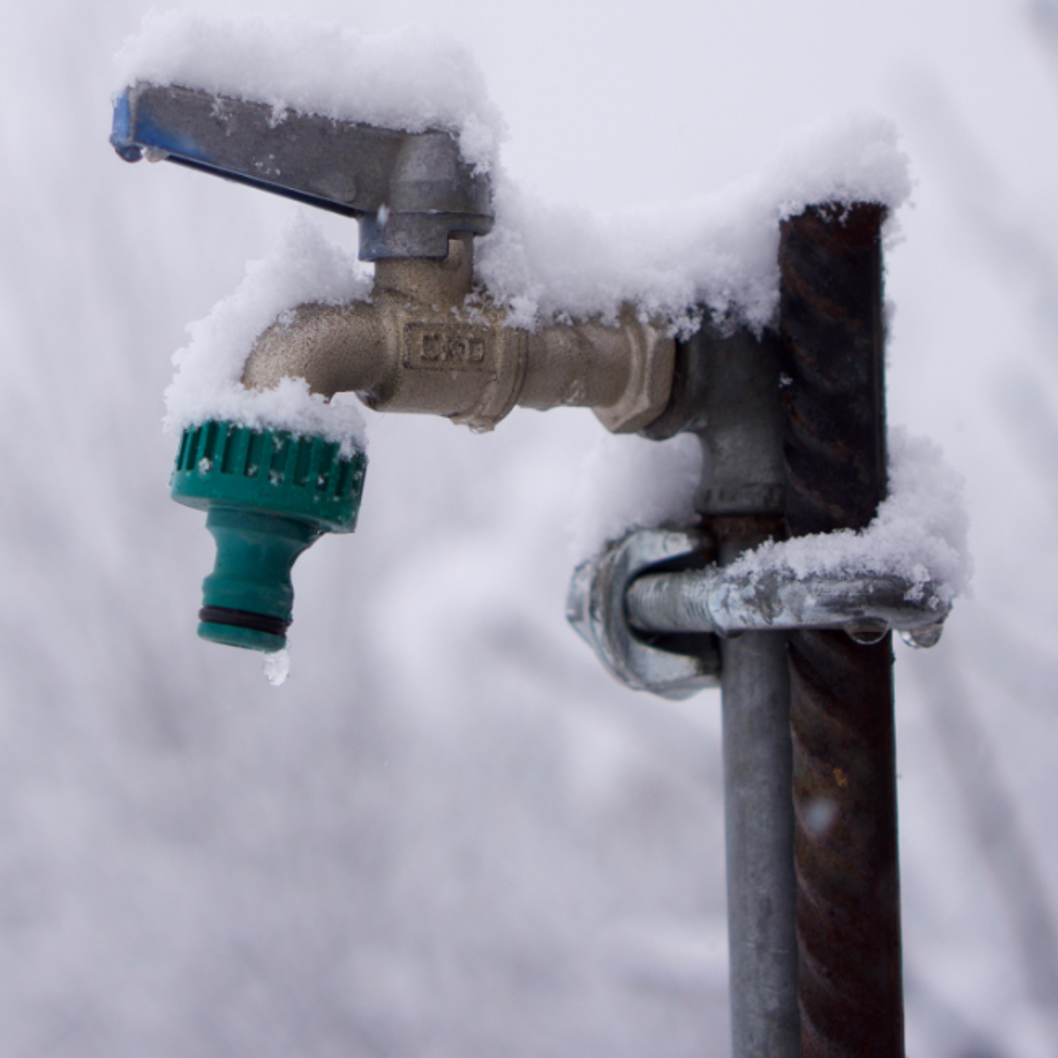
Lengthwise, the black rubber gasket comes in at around 1.7 cm.
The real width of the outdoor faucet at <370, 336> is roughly 11.1 cm.
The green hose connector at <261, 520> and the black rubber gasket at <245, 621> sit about 2.0 cm from each other.
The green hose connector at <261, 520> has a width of 3.5 cm.
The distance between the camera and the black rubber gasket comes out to 27.5 cm.
